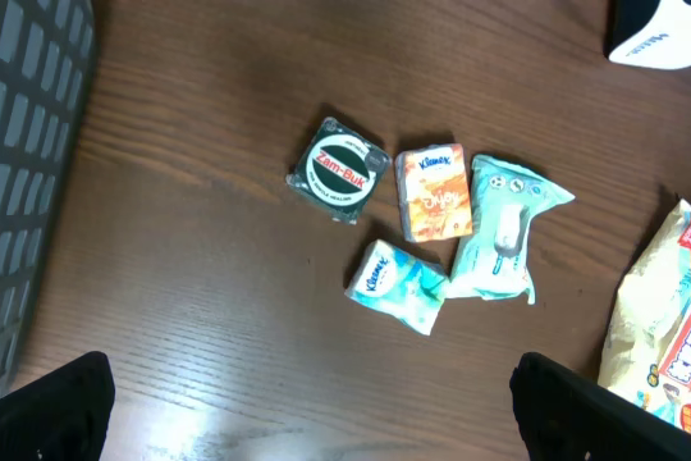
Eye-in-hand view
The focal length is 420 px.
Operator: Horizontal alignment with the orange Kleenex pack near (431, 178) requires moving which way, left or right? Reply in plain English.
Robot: The orange Kleenex pack near (431, 178) lies to the gripper's right.
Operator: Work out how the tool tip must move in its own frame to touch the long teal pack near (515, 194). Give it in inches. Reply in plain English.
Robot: The hand-frame displacement from the fingertips to the long teal pack near (515, 194) is 6.6 in to the right, 1.9 in down and 9.6 in forward.
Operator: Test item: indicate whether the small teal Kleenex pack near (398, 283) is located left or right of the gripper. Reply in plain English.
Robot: The small teal Kleenex pack near (398, 283) lies to the gripper's right.
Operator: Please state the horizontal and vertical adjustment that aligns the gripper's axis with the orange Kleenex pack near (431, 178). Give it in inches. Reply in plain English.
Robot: The alignment correction needed for the orange Kleenex pack near (431, 178) in gripper coordinates is 3.8 in to the right and 1.4 in down.
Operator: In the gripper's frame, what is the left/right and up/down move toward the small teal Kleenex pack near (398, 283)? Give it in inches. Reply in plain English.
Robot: To line the gripper up with the small teal Kleenex pack near (398, 283) in its own frame, it should move 2.7 in to the right and 4.2 in down.
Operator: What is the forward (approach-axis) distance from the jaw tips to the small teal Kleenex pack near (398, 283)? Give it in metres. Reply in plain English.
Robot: The remaining forward travel before the fingers are even with the small teal Kleenex pack near (398, 283) is 0.201 m.
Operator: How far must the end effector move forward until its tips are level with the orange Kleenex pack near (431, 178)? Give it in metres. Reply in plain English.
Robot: The gripper's remaining advance to be level with the orange Kleenex pack near (431, 178) is 0.243 m.
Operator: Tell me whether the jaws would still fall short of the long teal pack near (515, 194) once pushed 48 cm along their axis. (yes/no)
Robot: No
